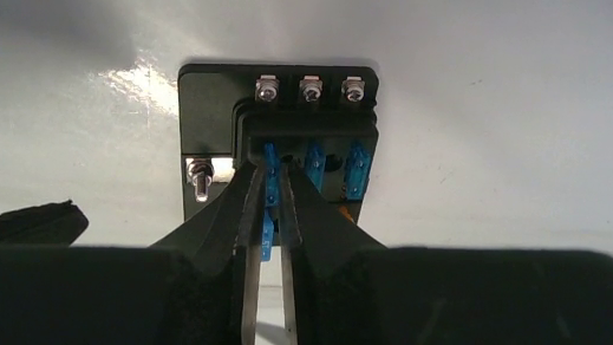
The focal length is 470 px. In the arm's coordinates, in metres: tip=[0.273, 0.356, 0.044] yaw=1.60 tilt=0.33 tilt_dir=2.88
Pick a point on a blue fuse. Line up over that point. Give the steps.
Blue fuse: at (359, 161)
Going straight down, the gripper lands at: (262, 169)
Gap right in the picture ≈ 0.031 m
Gap up in the picture ≈ 0.001 m
Picture right, in the arm's axes = (cos(yaw), sin(yaw)) = (cos(1.60), sin(1.60)) = (-0.029, 1.000)
Picture up, in the arm's axes = (-sin(yaw), cos(yaw)) = (-1.000, -0.029)
Move = gap right * picture right + gap up * picture up = 0.031 * (-0.029, 1.000) + 0.001 * (-1.000, -0.029) = (-0.002, 0.031) m
New position = tip + move = (0.273, 0.356) + (-0.002, 0.031) = (0.271, 0.387) m
Distance to move = sqrt((-0.002)^2 + 0.031^2) = 0.031 m
Lined up before moving (within 0.02 m)? 0.031 >= 0.02, so no
